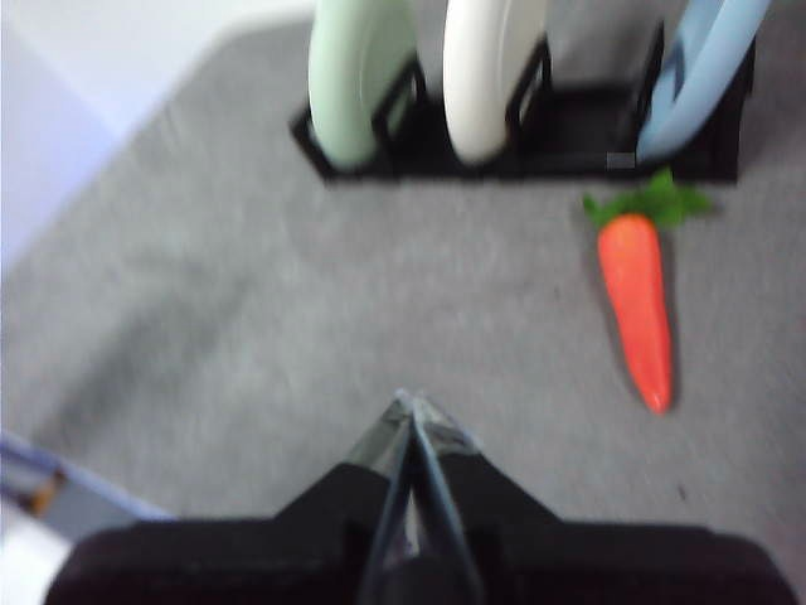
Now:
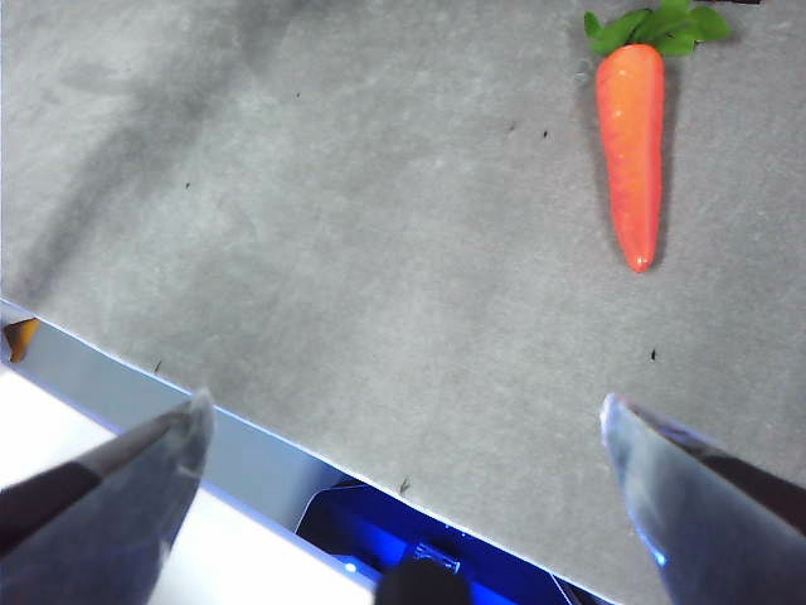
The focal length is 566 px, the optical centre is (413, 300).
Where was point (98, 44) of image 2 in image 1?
[162, 233]
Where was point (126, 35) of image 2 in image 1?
[188, 226]
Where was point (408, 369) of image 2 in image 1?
hidden
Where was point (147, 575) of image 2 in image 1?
on the gripper
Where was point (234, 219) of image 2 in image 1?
[270, 375]
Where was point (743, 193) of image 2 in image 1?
[746, 338]
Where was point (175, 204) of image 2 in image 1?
[216, 364]
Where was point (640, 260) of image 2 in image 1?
[657, 398]
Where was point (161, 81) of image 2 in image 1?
[215, 261]
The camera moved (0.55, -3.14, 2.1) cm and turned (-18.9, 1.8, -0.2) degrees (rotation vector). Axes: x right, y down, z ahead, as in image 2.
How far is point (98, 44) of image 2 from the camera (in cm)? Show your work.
In image 1: (162, 233)
Lens distortion: small
Corrected for the turn = (162, 233) rotated by (18.9, -1.8, 0.2) degrees = (114, 24)
Shift in y = 24 - 44 = -20 px
Pixels from centre = 24 - 300 = -276 px
Depth = (focal length · move down - pixels from centre · move ahead) / shift = (566 · (-3.14) - (-276) · 2.1) / (-20) = (-1777.24 - (-579.6)) / (-20) = -1197.64 / (-20) = 59.9 cm
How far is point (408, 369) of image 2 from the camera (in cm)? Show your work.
In image 1: hidden, so can't triangulate
Depth ≈ 36.4 cm
